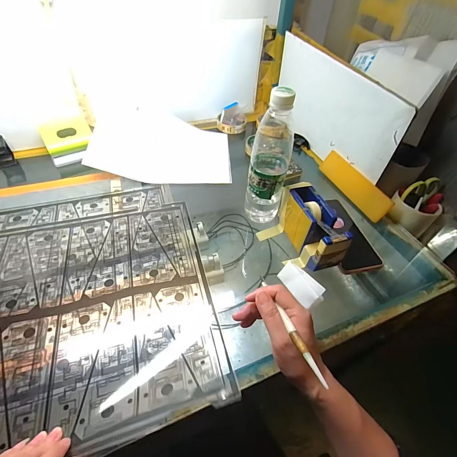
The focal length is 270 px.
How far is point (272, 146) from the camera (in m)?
0.402
